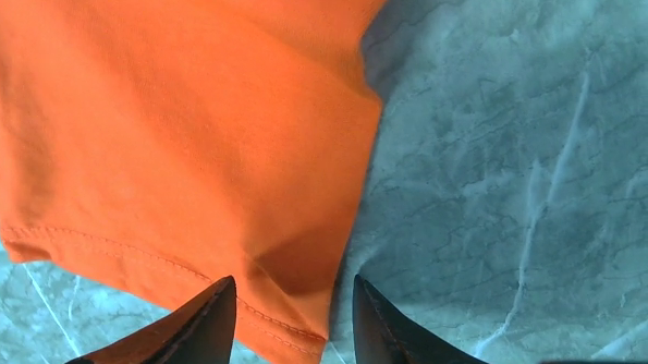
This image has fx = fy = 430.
Operator: Teleop check — nudging the hand 0.02 m forward, would it still be short of the orange cloth at pixel (167, 131)? Write 1 for yes and 0 for no.
Robot: 1
Operator: The orange cloth at pixel (167, 131) is on the left or the right of the end effector?
Robot: Left.
